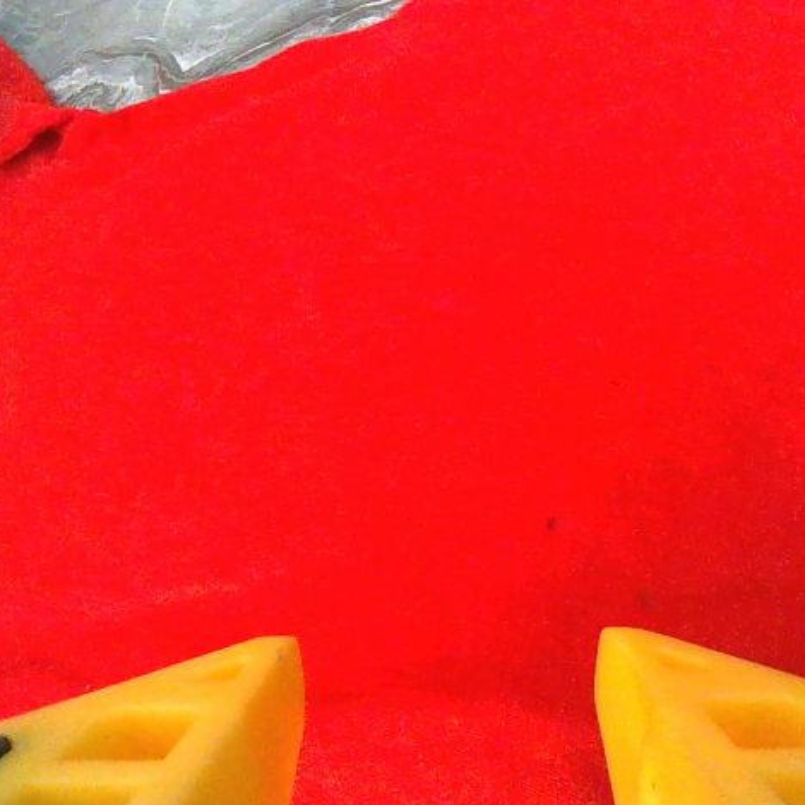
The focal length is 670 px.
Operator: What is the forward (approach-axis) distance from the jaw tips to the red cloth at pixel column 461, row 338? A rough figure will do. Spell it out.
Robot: Four inches.
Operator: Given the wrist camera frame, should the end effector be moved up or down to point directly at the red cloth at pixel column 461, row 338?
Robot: Up.
